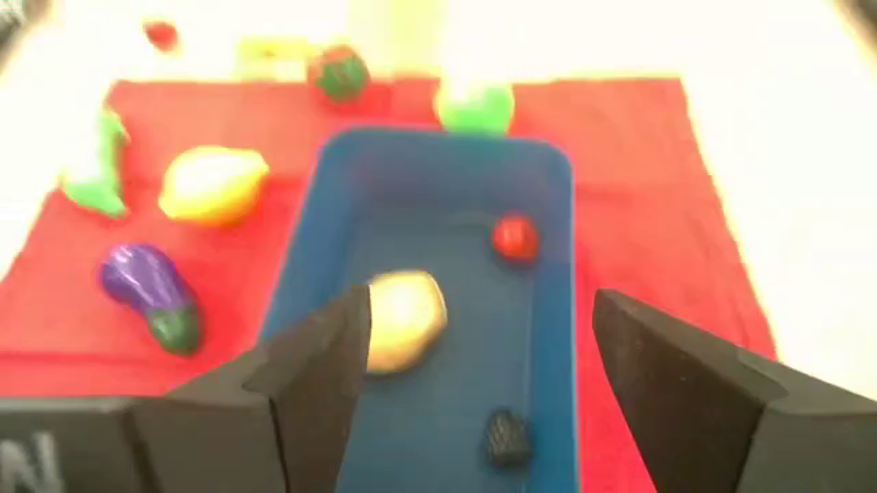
the cherry seen at 515,234 broader than 1 cm
(Y/N)

Y.

Depth to the red cloth, please. In centimetres, please.

26.9 cm.

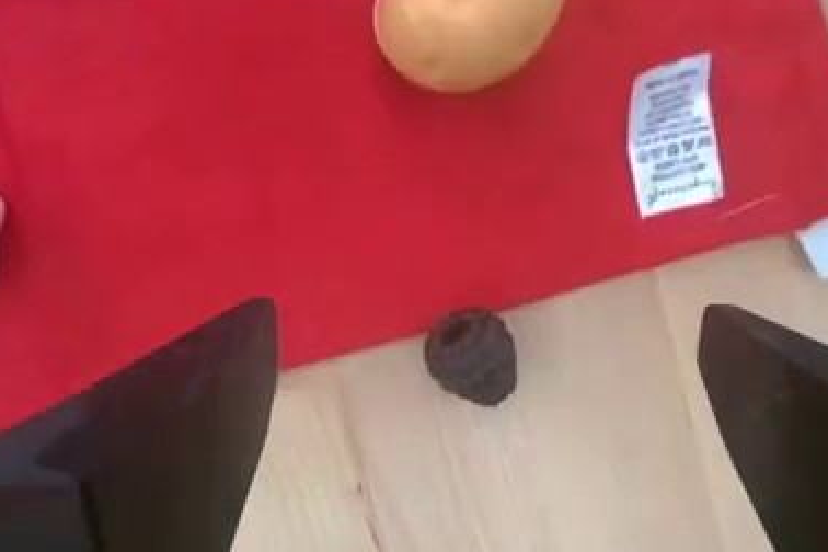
the white care label broader than 5.1 cm
(Y/N)

N.

Depth to the white care label, please. In centimetres, please.

19.7 cm.

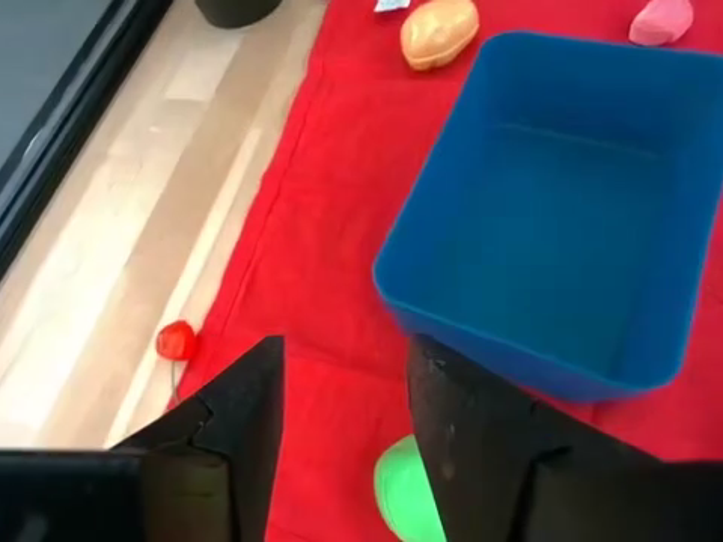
the small red fruit broader than 1 cm
(Y/N)

Y.

Depth to the small red fruit, please. In centimetres, please.

28.6 cm.

